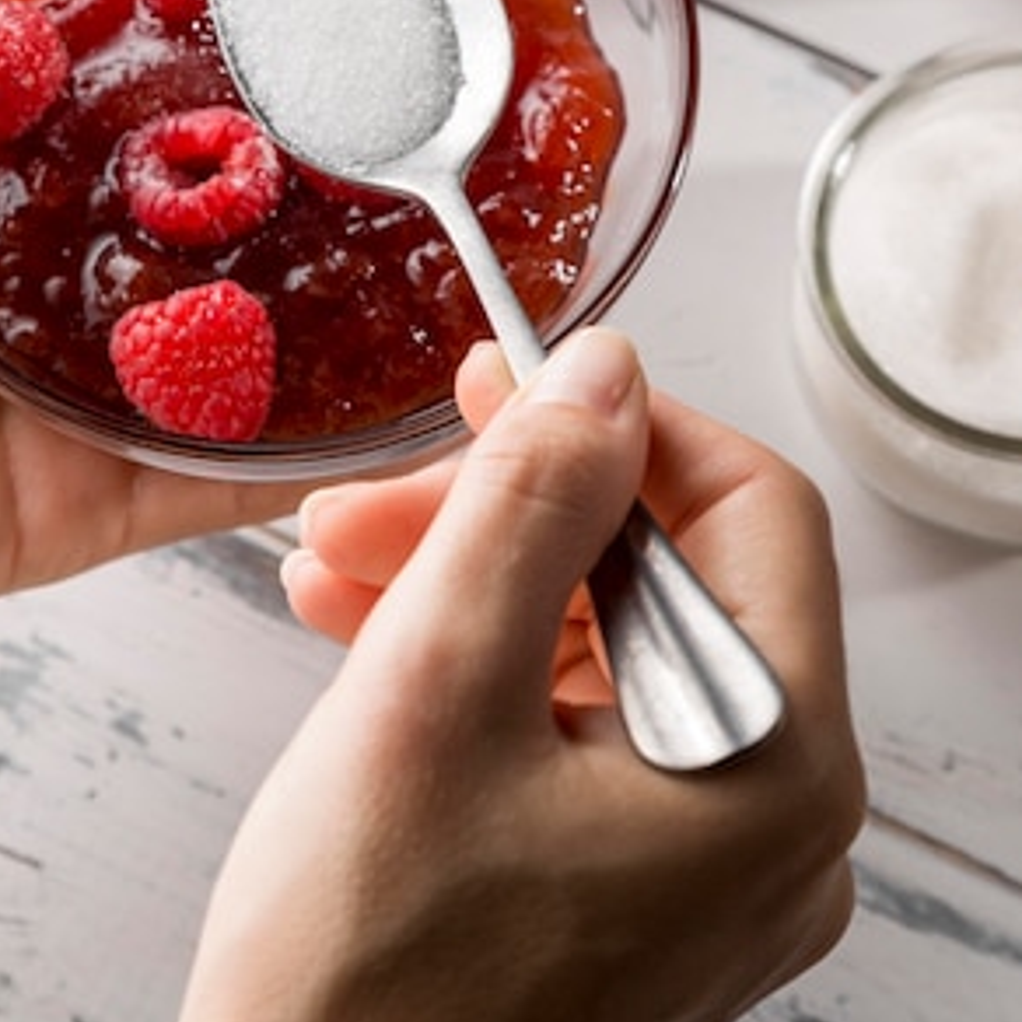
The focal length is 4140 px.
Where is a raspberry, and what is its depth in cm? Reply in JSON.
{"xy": [197, 362], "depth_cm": 54.5}
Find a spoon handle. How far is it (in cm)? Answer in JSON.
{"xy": [638, 582], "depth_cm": 50.5}
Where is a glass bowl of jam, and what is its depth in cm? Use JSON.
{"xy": [145, 131], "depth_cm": 56.7}
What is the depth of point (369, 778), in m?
0.498
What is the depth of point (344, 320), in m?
0.561
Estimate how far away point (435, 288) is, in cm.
56.2
